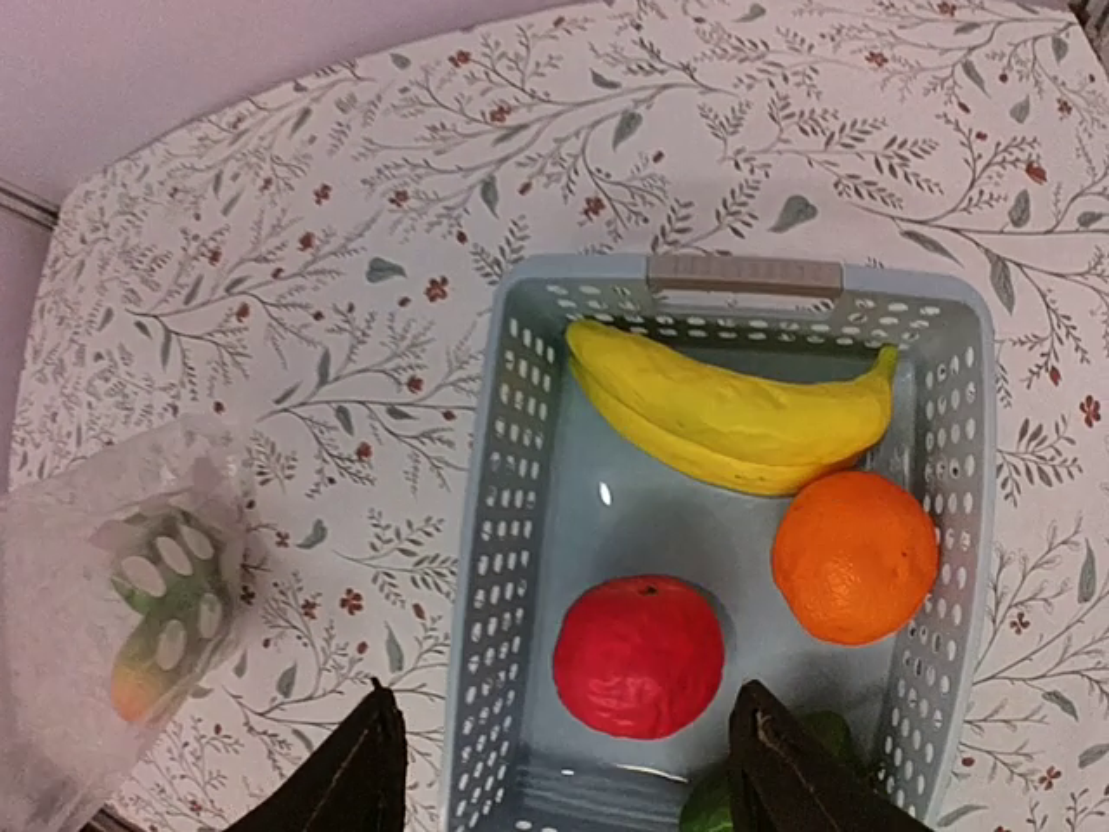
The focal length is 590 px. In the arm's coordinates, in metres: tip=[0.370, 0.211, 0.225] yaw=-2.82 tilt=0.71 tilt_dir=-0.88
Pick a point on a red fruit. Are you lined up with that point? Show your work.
Red fruit: pixel (638, 656)
Spot straight below the gripper: (666, 612)
Gap right in the image ≈ -0.010 m
Gap up in the image ≈ -0.017 m
Image right, in the arm's axes = (cos(yaw), sin(yaw)) = (cos(-2.82), sin(-2.82)) = (-0.949, -0.316)
Image up, in the arm's axes = (-sin(yaw), cos(yaw)) = (0.316, -0.949)
Move = gap right · image right + gap up · image up = -0.010 · (-0.949, -0.316) + (-0.017) · (0.316, -0.949) = (0.004, 0.019) m
Goal = tip + move = (0.370, 0.211) + (0.004, 0.019) = (0.374, 0.230) m
Distance to move = √(0.004² + 0.019²) = 0.019 m
Lined up (within 0.02 m)? 0.019 < 0.02, so yes
